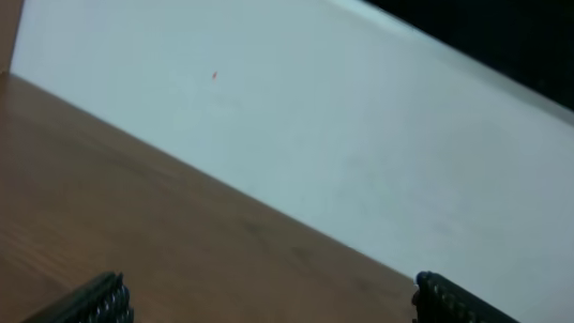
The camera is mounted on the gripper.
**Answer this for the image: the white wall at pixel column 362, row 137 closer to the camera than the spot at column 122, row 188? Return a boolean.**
false

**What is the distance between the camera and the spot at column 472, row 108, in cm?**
56.2 cm

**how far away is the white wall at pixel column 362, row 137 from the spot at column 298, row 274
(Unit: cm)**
24.9 cm

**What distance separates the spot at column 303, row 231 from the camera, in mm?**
613 mm

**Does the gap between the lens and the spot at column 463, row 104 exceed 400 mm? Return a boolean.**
true

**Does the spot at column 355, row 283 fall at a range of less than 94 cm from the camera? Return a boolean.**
true

